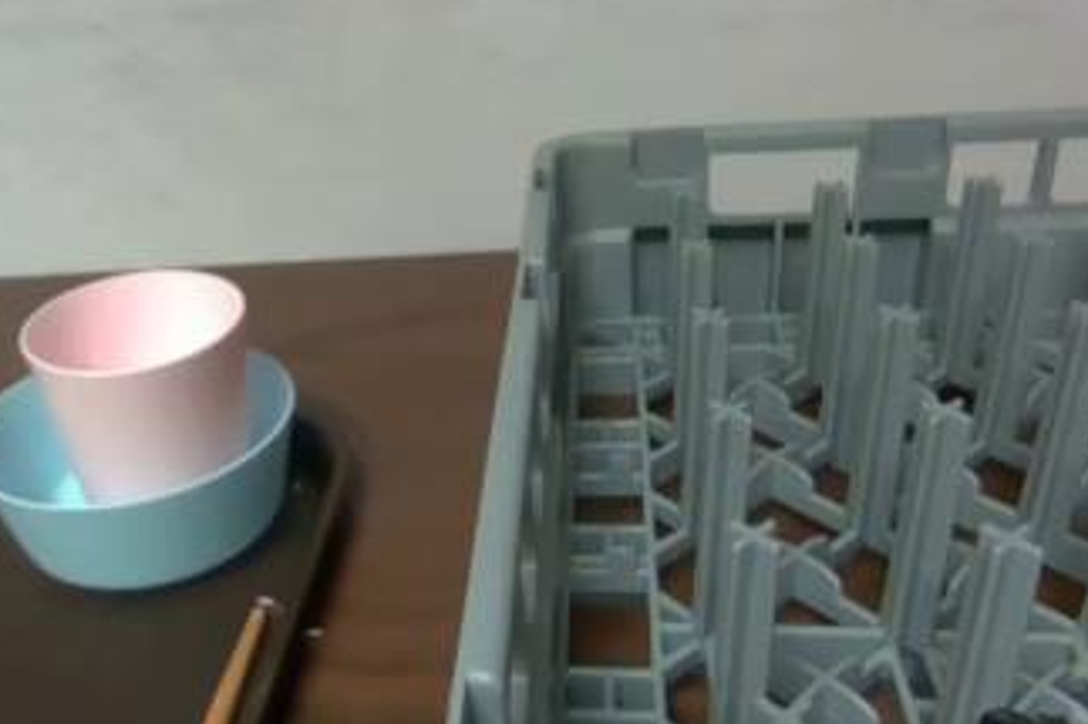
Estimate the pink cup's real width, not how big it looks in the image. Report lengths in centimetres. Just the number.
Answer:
6.6
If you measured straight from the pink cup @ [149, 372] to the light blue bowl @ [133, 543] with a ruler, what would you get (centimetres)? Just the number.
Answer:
6.0
